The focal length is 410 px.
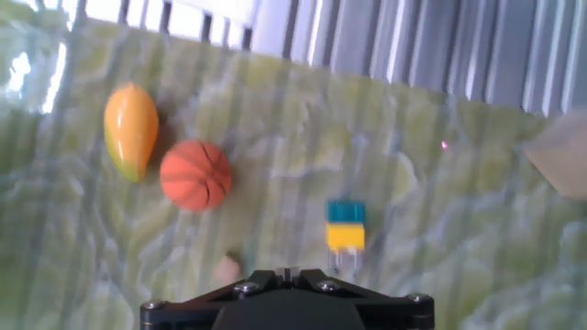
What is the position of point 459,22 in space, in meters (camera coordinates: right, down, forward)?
(0.160, -0.137, 0.410)

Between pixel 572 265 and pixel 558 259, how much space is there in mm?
16

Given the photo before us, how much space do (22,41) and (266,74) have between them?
0.23m

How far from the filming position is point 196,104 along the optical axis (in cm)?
39.6

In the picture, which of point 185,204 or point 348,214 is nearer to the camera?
point 185,204

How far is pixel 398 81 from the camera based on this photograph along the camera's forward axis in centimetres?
40.6

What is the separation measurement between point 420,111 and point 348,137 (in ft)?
0.24

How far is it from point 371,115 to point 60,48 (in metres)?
0.30

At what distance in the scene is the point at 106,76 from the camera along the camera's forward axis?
39.3 cm

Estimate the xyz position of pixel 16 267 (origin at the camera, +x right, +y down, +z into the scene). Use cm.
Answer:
(-26.0, 9.8, 38.6)

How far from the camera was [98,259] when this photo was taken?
389 mm

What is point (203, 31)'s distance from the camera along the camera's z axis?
39.9 centimetres

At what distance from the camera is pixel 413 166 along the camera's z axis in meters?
0.40

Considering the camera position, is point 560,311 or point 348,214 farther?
point 560,311

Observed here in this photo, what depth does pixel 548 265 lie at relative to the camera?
1.329 feet

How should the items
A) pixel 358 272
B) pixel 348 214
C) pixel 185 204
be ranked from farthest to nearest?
pixel 358 272, pixel 348 214, pixel 185 204

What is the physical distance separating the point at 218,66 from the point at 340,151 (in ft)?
0.47

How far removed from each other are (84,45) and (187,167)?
0.17 meters

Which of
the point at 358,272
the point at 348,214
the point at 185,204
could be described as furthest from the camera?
the point at 358,272

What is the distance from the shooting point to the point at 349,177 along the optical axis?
0.40m

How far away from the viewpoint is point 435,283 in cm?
40.1

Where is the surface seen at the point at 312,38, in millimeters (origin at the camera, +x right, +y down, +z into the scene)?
(16, -119, 404)

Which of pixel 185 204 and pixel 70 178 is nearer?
pixel 185 204
